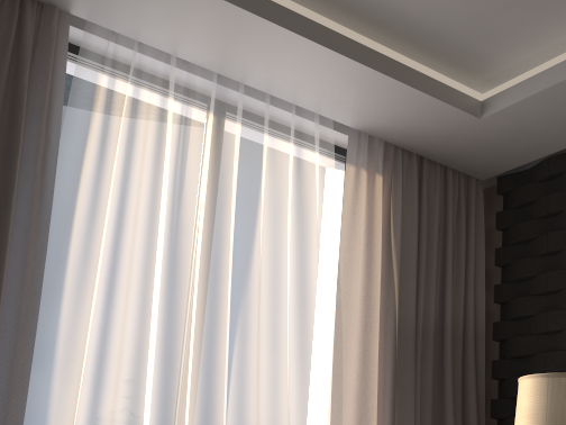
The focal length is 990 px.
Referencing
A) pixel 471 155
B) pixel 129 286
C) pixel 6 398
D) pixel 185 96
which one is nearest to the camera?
pixel 6 398

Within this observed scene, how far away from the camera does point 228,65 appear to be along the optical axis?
430cm

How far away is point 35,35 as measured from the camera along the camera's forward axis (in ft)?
12.9

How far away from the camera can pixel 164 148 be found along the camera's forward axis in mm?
4132

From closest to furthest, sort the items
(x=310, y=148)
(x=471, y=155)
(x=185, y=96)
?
(x=185, y=96) → (x=310, y=148) → (x=471, y=155)

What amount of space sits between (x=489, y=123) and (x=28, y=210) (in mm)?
2156

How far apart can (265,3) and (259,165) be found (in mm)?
817

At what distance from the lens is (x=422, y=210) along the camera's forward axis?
16.5ft

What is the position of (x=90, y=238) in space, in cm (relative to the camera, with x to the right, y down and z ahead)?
(-74, 10, 387)

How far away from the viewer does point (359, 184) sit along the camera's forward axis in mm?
4784

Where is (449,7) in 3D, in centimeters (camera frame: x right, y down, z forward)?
(68, -83, 401)

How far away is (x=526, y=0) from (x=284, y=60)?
1018 millimetres

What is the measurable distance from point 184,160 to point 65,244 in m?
0.66

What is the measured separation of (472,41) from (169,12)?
1.30m

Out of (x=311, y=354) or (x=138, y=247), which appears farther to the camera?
(x=311, y=354)

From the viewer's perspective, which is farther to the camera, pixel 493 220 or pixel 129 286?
pixel 493 220

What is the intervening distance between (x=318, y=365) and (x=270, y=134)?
3.55 feet

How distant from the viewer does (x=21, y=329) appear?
3.56m

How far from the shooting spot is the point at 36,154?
3747 millimetres

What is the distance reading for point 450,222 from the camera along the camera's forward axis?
5.11 m

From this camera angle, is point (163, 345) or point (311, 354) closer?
point (163, 345)

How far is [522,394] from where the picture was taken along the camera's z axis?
147 inches

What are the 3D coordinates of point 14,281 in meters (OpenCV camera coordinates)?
(-0.96, 0.25, 3.59)
